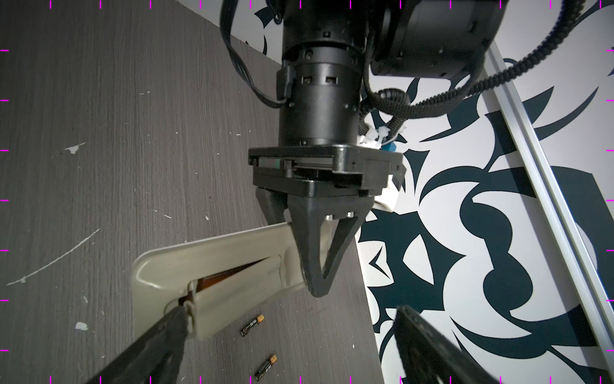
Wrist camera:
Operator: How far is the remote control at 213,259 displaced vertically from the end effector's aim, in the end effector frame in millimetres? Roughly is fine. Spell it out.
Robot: Six millimetres up.
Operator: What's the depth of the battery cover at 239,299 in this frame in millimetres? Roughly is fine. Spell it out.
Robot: One hundred twenty-three millimetres.
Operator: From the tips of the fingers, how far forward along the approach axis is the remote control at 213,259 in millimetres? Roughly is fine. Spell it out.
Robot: Twenty-seven millimetres.
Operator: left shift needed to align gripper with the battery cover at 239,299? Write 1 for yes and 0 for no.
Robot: 1
